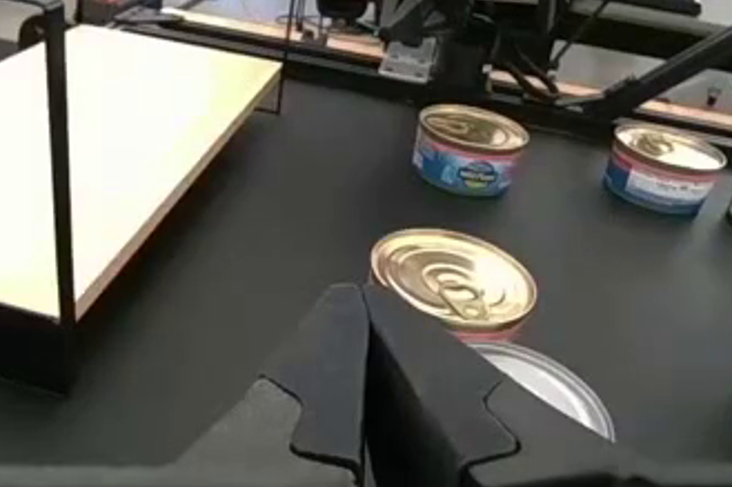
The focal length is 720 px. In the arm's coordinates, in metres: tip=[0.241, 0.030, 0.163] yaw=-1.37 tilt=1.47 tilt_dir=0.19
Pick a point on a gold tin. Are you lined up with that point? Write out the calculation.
Gold tin: at (452, 279)
Spot straight below the gripper: below the picture
Gap right in the picture ≈ 0.093 m
Gap up in the picture ≈ 0.231 m
Picture right, in the arm's axes = (cos(yaw), sin(yaw)) = (cos(-1.37), sin(-1.37)) = (0.199, -0.980)
Picture up, in the arm's axes = (-sin(yaw), cos(yaw)) = (0.980, 0.199)
Move = gap right × picture right + gap up × picture up = 0.093 × (0.199, -0.980) + 0.231 × (0.980, 0.199) = (0.245, -0.045) m
New position = tip + move = (0.241, 0.030) + (0.245, -0.045) = (0.486, -0.015) m
Distance to move = √(0.245² + (-0.045)²) = 0.249 m
Lined up (within 0.02 m)? 0.249 ≥ 0.02, so no
